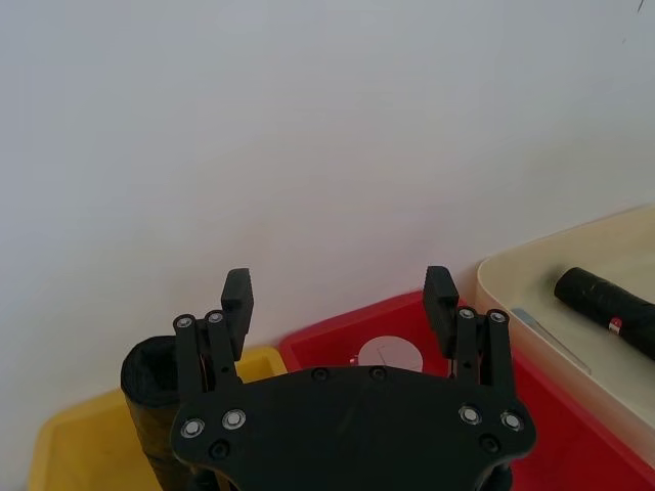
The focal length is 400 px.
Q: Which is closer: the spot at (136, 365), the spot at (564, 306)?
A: the spot at (136, 365)
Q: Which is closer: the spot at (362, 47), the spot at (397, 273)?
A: the spot at (362, 47)
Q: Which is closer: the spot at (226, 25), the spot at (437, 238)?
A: the spot at (226, 25)
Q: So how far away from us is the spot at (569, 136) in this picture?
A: about 15.1 in
